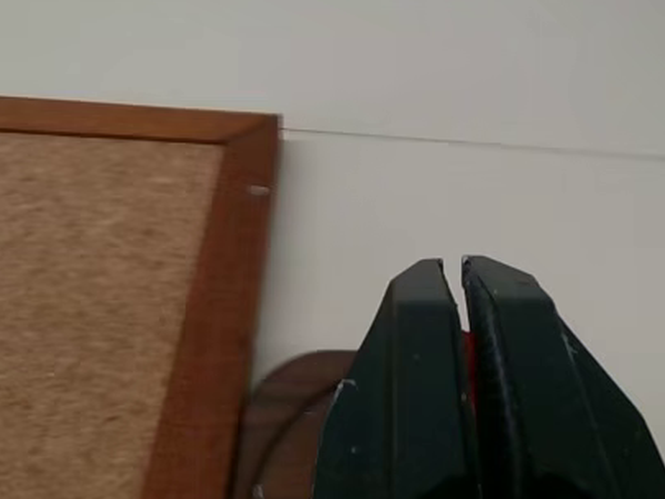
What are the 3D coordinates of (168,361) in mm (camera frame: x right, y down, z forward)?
(-42, 29, 173)

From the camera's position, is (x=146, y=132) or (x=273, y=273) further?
(x=146, y=132)

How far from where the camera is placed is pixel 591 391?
0.067 m

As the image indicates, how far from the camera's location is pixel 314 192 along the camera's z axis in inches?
9.30

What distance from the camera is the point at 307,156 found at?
25.0cm

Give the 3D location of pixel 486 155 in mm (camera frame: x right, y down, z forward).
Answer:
(64, -39, 261)

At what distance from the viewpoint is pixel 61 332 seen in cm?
17.8

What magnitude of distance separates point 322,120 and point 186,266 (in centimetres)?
10.0

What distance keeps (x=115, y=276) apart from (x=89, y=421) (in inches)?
1.78

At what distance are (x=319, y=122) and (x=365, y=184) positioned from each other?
4.1 cm

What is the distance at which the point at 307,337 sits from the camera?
0.193 m

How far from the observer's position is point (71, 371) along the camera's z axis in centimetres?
17.0

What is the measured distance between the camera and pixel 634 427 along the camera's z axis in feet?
0.209

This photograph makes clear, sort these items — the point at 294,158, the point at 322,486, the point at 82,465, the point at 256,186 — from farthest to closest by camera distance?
the point at 294,158 > the point at 256,186 > the point at 82,465 > the point at 322,486

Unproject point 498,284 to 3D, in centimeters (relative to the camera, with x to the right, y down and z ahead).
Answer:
(2.1, 0.4, 8.1)

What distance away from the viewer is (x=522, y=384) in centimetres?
6.6

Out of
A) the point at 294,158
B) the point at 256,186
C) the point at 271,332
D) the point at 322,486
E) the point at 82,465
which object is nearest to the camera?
the point at 322,486

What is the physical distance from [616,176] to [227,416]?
0.616ft

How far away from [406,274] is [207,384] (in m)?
0.095

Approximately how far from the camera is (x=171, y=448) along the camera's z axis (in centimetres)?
15.5

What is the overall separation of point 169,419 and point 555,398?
116 mm

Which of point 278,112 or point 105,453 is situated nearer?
point 105,453

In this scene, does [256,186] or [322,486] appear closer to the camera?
[322,486]
